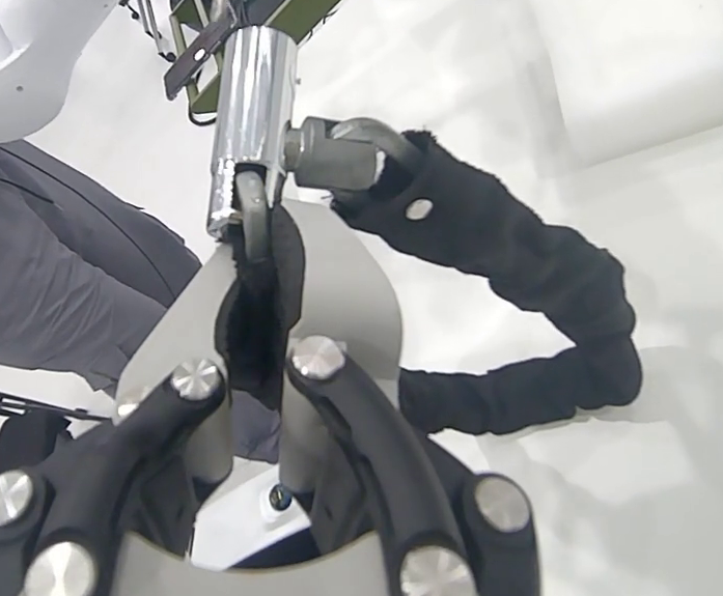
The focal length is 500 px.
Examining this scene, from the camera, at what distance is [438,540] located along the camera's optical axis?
0.07 meters

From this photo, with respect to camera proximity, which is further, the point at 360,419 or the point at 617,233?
the point at 617,233

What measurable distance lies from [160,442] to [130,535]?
1.4cm

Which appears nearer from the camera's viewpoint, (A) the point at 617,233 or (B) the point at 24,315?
(A) the point at 617,233

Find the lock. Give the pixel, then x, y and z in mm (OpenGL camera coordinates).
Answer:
(253, 106), at (-25, 46, -115)

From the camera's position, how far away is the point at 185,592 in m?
0.06

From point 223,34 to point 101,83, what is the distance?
3.35m

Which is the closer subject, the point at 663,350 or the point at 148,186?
the point at 663,350

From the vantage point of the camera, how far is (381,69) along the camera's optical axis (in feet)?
1.55

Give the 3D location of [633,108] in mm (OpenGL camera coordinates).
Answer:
(147, 103, -290)

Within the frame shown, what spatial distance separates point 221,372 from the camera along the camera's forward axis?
8.7cm

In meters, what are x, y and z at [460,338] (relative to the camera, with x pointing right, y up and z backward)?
(0.064, -0.026, -0.351)

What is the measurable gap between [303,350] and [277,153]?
0.176 ft

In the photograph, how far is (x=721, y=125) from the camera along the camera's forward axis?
11.91 inches

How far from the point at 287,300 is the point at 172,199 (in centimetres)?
222.4

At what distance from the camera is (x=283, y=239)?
105mm

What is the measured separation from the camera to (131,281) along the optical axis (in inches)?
34.82

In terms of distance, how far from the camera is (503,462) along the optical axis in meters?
0.32
